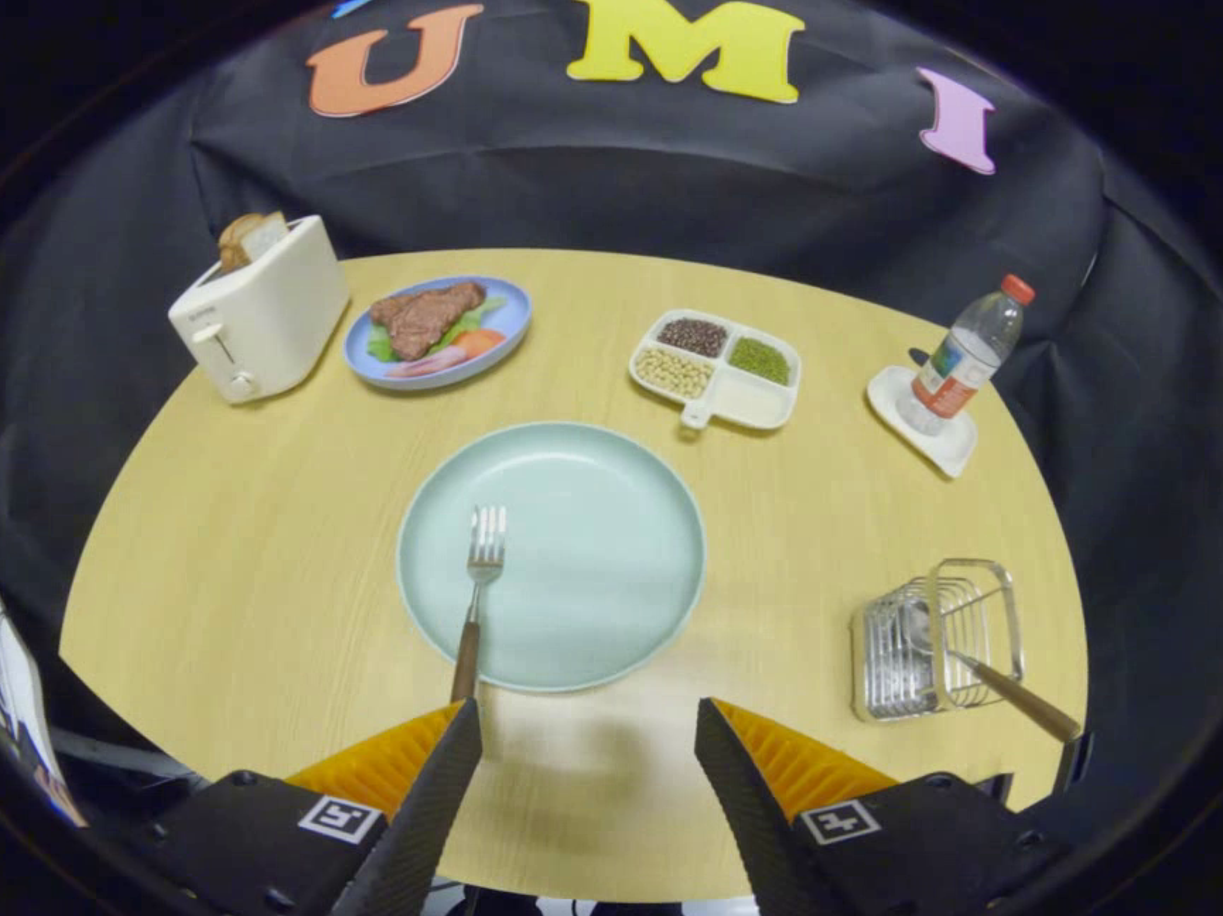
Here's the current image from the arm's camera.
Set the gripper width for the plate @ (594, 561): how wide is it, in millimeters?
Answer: 209 millimeters
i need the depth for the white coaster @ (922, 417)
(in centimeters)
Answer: 38 centimeters
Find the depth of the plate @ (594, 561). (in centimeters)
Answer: 31 centimeters
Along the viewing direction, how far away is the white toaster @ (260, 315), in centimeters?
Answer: 28 centimeters
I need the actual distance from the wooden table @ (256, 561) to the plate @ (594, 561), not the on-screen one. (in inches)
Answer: 11 inches
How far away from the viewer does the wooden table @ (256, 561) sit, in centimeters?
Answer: 29 centimeters
